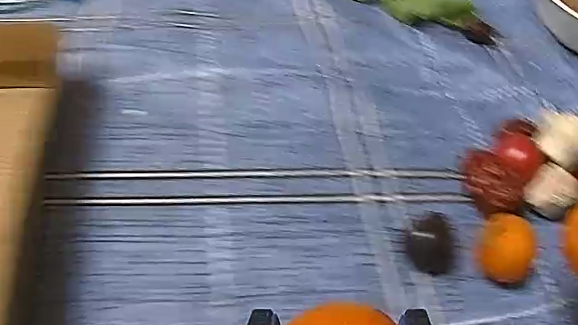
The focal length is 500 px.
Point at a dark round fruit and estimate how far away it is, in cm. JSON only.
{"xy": [430, 242], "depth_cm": 20.8}
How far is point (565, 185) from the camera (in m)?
0.248
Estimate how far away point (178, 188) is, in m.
0.217
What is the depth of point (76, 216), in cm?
19.3
